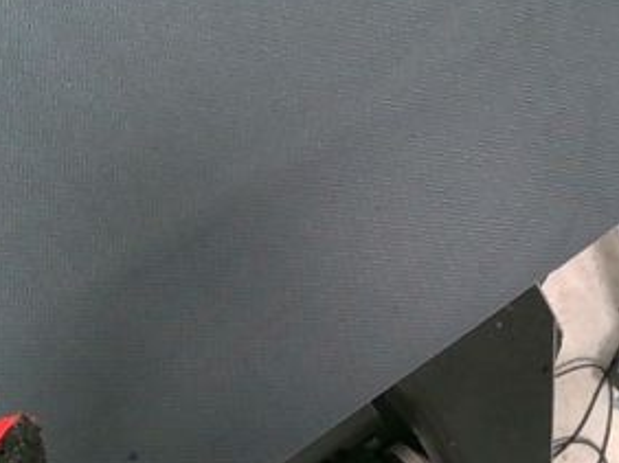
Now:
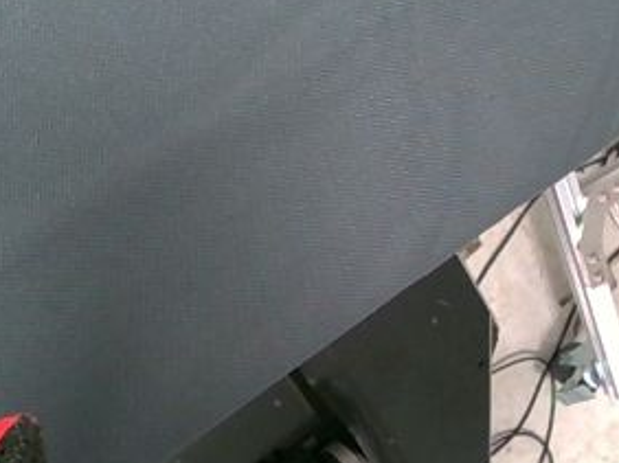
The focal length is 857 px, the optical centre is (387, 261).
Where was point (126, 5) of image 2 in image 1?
out of view
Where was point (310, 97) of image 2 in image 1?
[456, 91]
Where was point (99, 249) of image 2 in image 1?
[255, 236]
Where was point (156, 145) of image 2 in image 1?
[312, 136]
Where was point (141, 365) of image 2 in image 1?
[289, 352]
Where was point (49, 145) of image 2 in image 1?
[213, 134]
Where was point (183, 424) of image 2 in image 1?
[326, 412]
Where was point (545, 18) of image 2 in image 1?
out of view
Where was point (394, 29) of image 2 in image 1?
[537, 25]
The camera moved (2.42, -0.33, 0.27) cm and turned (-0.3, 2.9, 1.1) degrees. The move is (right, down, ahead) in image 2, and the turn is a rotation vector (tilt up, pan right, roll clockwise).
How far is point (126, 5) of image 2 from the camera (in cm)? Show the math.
Same point in image 1: out of view, so can't triangulate
Depth ≈ 18.5 cm
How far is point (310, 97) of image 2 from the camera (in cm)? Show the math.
Same point in image 1: (456, 91)
Lens distortion: small
Corrected for the turn = (456, 91) rotated by (0.3, -2.9, -1.1) degrees = (409, 86)
Shift in x = 409 − 310 = 99 px
Pixels from centre = 409 − 387 = 22 px
Depth = (focal length × move right − pixels from centre × move ahead) ÷ shift = (857 × 2.42 − 22 × 0.27) ÷ 99 = (2073.94 − 5.94) ÷ 99 = 2068 ÷ 99 = 20.9 cm
